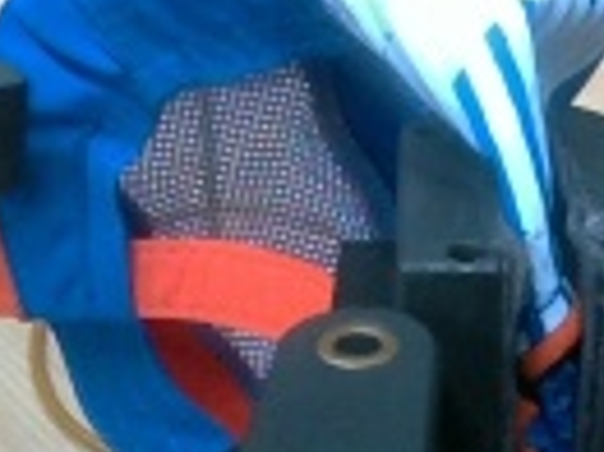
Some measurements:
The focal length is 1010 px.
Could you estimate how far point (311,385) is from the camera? approx. 6.8 cm
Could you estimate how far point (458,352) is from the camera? approx. 7.9 cm
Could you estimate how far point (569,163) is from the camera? approx. 9.6 cm
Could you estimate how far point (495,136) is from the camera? approx. 9.2 cm
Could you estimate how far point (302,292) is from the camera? approx. 13.7 cm
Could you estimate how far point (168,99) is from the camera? approx. 14.9 cm
